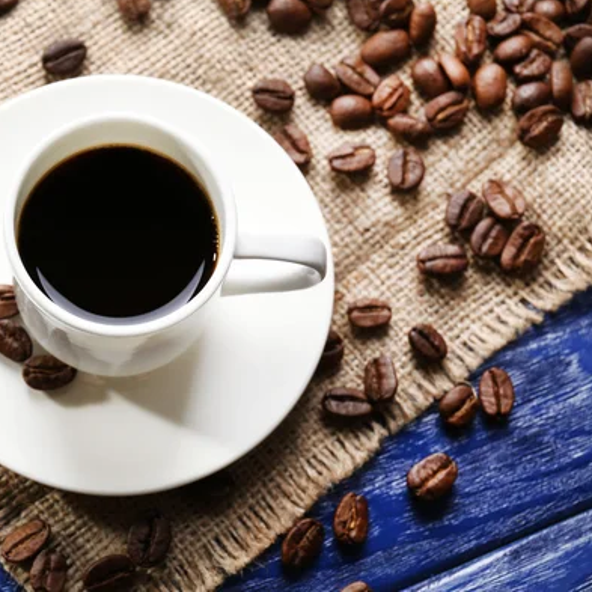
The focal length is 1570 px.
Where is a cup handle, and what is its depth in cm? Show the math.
Position in the image: (279, 253)
Endpoints: (225, 280), (327, 255)
Size in the image = sqrt((327 - 225)^2 + (280 - 255)^2) = 105 px
Actual size ≈ 3.0 cm
Distance from the camera = focal length * actual size / size in the image = 1570 * 3.0 / 105 = 44.9 cm
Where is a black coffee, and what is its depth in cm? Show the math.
Position in the image: (118, 234)
Endpoints: (18, 226), (217, 241)
Size in the image = sqrt((217 - 18)^2 + (241 - 226)^2) = 200 px
Actual size ≈ 6.0 cm
Distance from the camera = focal length * actual size / size in the image = 1570 * 6.0 / 200 = 47.1 cm
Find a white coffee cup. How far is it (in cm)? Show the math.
Position in the image: (167, 327)
Endpoints: (14, 282), (321, 240)
Size in the image = sqrt((321 - 14)^2 + (282 - 240)^2) = 310 px
Actual size ≈ 9.2 cm
Distance from the camera = focal length * actual size / size in the image = 1570 * 9.2 / 310 = 46.6 cm
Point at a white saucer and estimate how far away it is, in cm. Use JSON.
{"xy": [94, 407], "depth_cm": 50.1}
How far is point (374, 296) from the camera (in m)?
0.558
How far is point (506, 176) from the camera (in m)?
0.566
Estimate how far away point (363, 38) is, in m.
0.576
